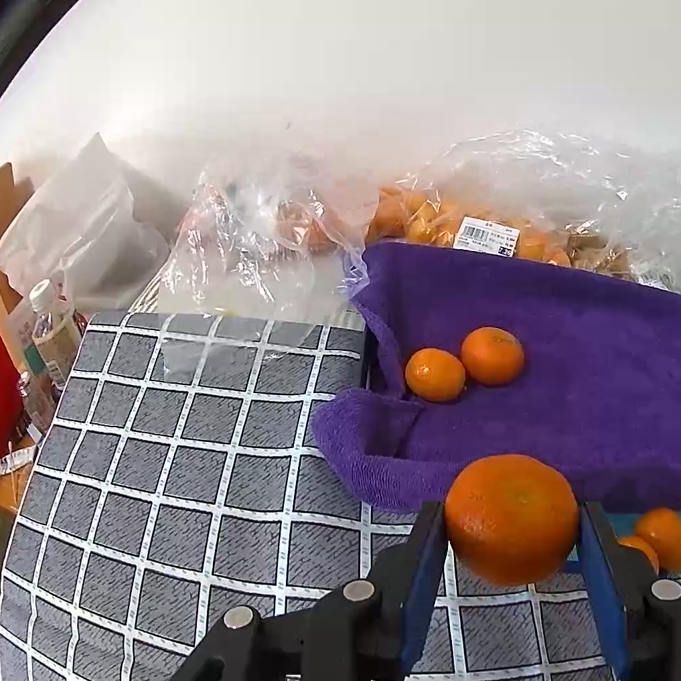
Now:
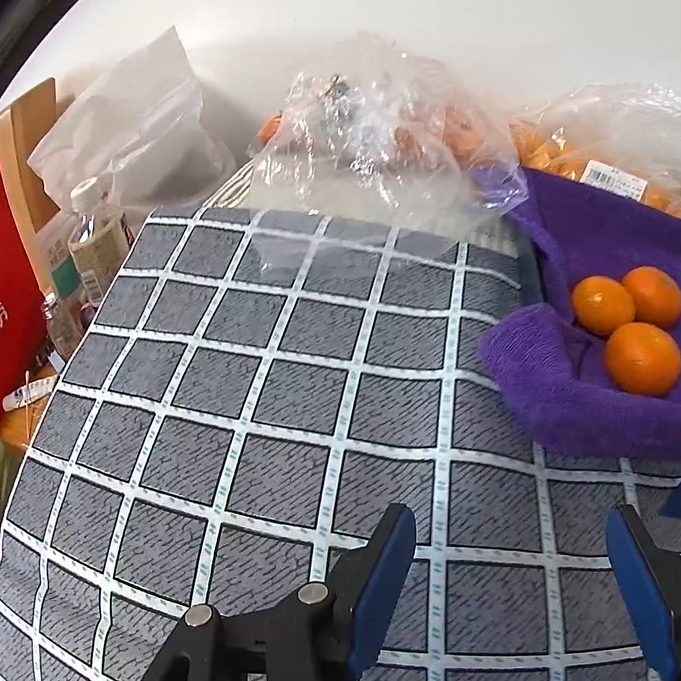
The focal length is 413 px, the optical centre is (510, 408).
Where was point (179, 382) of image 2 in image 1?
[116, 465]
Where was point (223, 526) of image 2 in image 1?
[146, 570]
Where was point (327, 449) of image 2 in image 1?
[210, 514]
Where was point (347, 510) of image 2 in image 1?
[222, 559]
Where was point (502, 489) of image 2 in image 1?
[329, 542]
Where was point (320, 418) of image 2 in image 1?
[207, 491]
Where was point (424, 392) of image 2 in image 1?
[279, 467]
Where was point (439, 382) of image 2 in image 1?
[289, 458]
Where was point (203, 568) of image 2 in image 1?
[133, 599]
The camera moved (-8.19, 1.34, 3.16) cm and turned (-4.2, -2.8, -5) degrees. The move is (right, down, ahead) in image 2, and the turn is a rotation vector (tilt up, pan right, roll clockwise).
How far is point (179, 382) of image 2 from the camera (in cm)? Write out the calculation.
Match in image 1: (116, 465)
Lens distortion: too large to triangulate
Depth by eye ≈ 13.9 cm
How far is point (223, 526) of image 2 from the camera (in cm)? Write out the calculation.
Match in image 1: (146, 570)
Lens distortion: too large to triangulate
Depth by eye ≈ 11.7 cm
